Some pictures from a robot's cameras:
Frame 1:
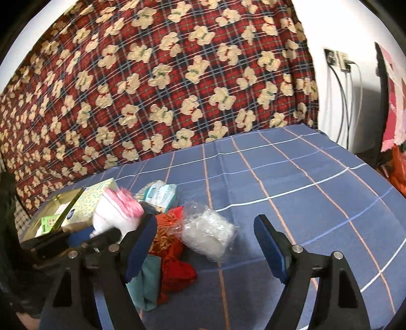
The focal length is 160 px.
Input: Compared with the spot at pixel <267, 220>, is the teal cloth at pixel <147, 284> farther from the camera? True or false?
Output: true
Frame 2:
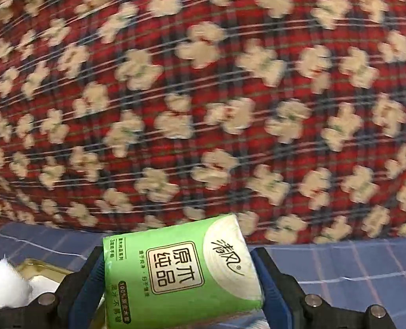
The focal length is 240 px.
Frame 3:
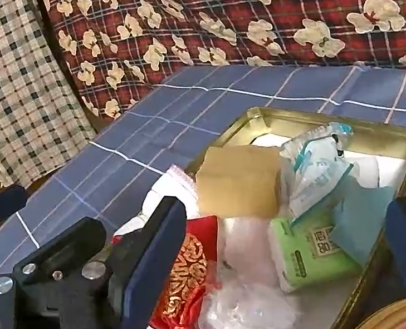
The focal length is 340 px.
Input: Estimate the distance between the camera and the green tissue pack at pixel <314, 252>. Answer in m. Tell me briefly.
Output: It's about 0.209 meters away.
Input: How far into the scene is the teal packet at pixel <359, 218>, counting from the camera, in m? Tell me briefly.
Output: Around 0.202 meters.
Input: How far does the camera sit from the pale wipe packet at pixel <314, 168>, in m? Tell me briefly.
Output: 0.224 meters.
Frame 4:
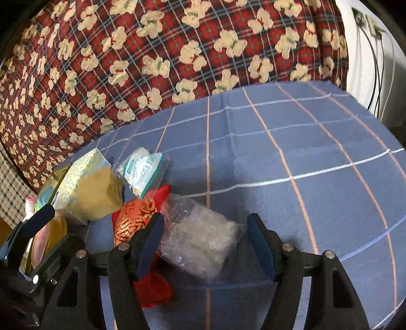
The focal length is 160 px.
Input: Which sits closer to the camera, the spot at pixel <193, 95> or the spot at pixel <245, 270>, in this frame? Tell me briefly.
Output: Should be the spot at pixel <245, 270>.
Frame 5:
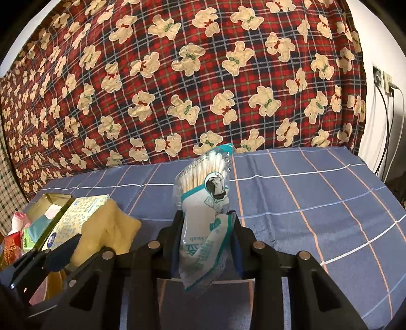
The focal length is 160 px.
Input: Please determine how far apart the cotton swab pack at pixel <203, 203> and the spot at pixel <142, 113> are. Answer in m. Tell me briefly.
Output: That's roughly 0.310 meters.
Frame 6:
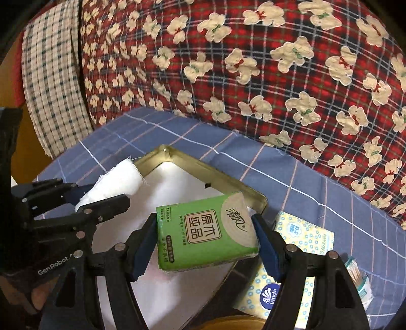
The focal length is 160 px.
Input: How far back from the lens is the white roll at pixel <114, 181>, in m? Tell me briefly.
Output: Looks like 0.129 meters.
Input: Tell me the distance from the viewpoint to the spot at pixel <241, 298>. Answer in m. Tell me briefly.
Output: That's 0.108 meters.
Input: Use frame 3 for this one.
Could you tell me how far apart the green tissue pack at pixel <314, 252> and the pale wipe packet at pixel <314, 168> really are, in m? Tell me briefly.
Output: It's about 0.057 meters.
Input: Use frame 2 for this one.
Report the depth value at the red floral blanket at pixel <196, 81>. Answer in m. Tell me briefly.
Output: About 0.363 meters.
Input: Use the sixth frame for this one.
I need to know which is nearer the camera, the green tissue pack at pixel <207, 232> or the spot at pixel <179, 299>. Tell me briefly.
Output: The green tissue pack at pixel <207, 232>, I think.
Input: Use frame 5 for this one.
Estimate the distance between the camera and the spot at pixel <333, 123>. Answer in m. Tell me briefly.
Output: Looks like 0.300 meters.
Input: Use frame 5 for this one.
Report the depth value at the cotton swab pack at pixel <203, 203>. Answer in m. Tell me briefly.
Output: Looks like 0.096 meters.
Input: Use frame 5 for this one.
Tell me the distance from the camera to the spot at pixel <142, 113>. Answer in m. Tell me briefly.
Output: 0.321 meters or so.
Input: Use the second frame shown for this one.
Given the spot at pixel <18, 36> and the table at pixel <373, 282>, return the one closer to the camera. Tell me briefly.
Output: The nearer one is the table at pixel <373, 282>.
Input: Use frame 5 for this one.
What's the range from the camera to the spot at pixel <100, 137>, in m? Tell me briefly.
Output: Approximately 0.345 meters.
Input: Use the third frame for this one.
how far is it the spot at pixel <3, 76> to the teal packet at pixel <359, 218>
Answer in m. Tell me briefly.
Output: About 1.024 meters.
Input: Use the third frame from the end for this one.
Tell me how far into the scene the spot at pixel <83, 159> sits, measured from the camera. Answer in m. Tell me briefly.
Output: I'd say 0.213 meters.
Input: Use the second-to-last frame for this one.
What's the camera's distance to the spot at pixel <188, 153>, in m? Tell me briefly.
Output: 0.388 meters from the camera.
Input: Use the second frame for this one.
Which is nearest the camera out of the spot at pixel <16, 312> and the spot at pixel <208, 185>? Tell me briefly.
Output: The spot at pixel <16, 312> is closer to the camera.
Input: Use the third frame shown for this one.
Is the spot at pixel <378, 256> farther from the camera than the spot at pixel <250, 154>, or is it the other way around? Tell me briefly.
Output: That would be the spot at pixel <250, 154>.
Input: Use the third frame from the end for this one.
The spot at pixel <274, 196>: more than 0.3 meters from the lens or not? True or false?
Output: false
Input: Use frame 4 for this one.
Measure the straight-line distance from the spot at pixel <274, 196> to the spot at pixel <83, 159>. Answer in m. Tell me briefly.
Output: About 0.294 meters apart.
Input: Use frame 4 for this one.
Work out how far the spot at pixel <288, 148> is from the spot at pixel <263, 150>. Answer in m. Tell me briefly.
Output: My estimate is 0.032 meters.
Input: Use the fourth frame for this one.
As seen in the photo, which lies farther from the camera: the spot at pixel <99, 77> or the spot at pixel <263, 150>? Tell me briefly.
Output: The spot at pixel <99, 77> is farther.
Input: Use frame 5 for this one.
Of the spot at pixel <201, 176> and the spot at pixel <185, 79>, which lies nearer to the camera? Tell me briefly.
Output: Pretty sure it's the spot at pixel <201, 176>.
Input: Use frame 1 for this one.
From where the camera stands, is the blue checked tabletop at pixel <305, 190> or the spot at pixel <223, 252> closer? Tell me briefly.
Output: Pretty sure it's the spot at pixel <223, 252>.
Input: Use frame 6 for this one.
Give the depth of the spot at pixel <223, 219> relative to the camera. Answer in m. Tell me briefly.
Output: 0.100 meters from the camera.
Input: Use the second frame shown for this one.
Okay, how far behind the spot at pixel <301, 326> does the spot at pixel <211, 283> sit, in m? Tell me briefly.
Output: Something like 0.027 meters.
